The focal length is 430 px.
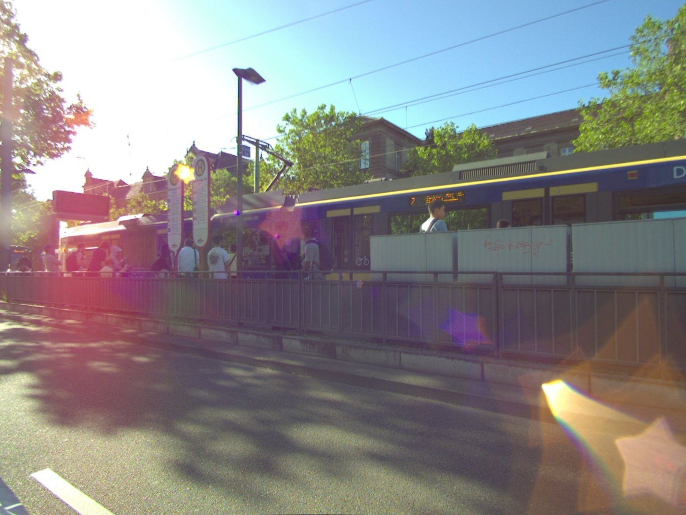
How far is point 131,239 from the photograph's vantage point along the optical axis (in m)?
16.1

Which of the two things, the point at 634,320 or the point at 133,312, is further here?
the point at 133,312

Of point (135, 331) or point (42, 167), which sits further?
point (42, 167)

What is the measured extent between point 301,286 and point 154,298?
12.9ft

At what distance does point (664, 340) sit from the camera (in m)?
3.97

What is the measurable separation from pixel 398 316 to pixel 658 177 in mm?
4963

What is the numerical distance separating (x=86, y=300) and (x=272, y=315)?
21.2ft

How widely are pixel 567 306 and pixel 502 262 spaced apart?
775 mm

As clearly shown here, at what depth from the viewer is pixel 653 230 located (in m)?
4.15

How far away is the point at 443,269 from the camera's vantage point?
5.28 meters

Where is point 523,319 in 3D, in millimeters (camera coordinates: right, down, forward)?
(1900, 631, 4652)

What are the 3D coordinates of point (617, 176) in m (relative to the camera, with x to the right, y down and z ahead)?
(4.55, -1.31, 7.40)

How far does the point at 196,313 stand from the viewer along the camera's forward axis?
7.72 m

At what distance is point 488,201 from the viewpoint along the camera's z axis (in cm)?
854

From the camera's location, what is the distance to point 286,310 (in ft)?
21.6

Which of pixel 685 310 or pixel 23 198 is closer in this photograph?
pixel 685 310

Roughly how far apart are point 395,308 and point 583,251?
2139 mm

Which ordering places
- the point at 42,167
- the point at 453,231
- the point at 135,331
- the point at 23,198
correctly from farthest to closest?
1. the point at 23,198
2. the point at 42,167
3. the point at 135,331
4. the point at 453,231

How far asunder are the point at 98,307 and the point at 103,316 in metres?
0.54

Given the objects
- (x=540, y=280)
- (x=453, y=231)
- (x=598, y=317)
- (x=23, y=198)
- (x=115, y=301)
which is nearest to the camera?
(x=598, y=317)

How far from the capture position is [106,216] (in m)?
14.1

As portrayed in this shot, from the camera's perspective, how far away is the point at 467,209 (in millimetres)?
8679

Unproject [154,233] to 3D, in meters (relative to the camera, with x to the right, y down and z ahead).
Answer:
(-6.87, -0.84, 15.15)
